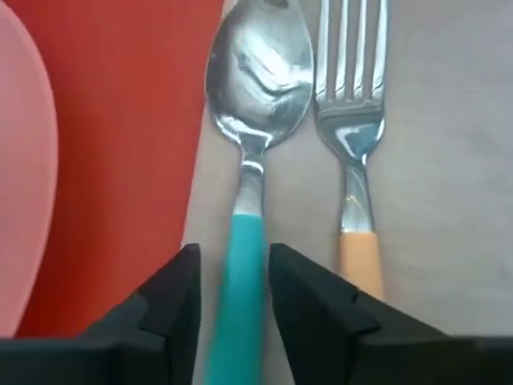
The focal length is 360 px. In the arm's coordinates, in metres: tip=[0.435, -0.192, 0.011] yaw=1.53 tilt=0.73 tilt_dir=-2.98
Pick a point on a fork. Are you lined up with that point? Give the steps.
Fork: at (354, 123)
Going straight down, the gripper lands at: (243, 261)
Gap right in the picture: about 0.038 m
Gap up in the picture: about 0.046 m
Picture right, in the arm's axes = (cos(yaw), sin(yaw)) = (cos(1.53), sin(1.53)) = (0.041, 0.999)
Picture up, in the arm's axes = (-sin(yaw), cos(yaw)) = (-0.999, 0.041)
Move = gap right * picture right + gap up * picture up = 0.038 * (0.041, 0.999) + 0.046 * (-0.999, 0.041) = (-0.044, 0.040) m
New position = tip + move = (0.435, -0.192) + (-0.044, 0.040) = (0.391, -0.152) m
Length of the move = sqrt((-0.044)^2 + 0.040^2) = 0.059 m
Lined up (within 0.02 m)? 0.059 >= 0.02, so no
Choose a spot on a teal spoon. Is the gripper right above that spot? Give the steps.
Teal spoon: at (251, 133)
Going straight down, the gripper lands at: (243, 261)
Gap right in the picture: about 0.003 m
Gap up in the picture: about 0.046 m
Picture right, in the arm's axes = (cos(yaw), sin(yaw)) = (cos(1.53), sin(1.53)) = (0.041, 0.999)
Picture up, in the arm's axes = (-sin(yaw), cos(yaw)) = (-0.999, 0.041)
Move = gap right * picture right + gap up * picture up = 0.003 * (0.041, 0.999) + 0.046 * (-0.999, 0.041) = (-0.046, 0.005) m
New position = tip + move = (0.435, -0.192) + (-0.046, 0.005) = (0.389, -0.187) m
Length of the move = sqrt((-0.046)^2 + 0.005^2) = 0.046 m
Lined up (within 0.02 m)? 0.046 >= 0.02, so no
